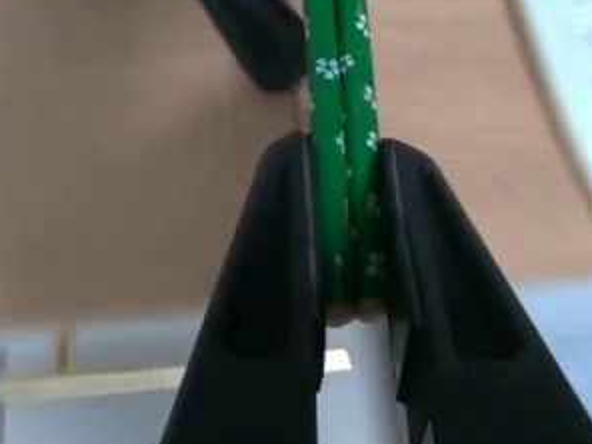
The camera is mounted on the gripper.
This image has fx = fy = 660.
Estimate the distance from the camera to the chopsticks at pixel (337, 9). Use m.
0.132 metres
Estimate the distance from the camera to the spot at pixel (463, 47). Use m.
0.240 metres
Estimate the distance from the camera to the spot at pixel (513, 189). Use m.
0.229 metres
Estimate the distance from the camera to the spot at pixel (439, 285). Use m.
0.090 metres
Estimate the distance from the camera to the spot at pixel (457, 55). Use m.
0.238 metres
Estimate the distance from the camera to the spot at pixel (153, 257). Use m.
0.205 metres
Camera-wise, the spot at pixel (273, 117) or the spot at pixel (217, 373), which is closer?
the spot at pixel (217, 373)
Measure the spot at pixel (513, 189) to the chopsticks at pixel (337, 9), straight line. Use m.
0.122 metres
